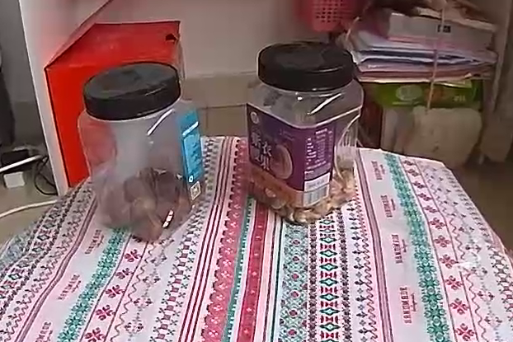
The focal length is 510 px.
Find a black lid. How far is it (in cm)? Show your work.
Location: (132, 90)
Edges: (84, 100), (180, 81)
Apparent span = sqrt((180 - 84)^2 + (100 - 81)^2) = 98 px
Actual span: about 9.0 cm
Depth = focal length * actual span / apparent span = 510 * 9.0 / 98 = 46.8 cm
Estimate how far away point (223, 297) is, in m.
0.451
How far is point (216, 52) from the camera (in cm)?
133.5
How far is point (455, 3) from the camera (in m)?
0.952
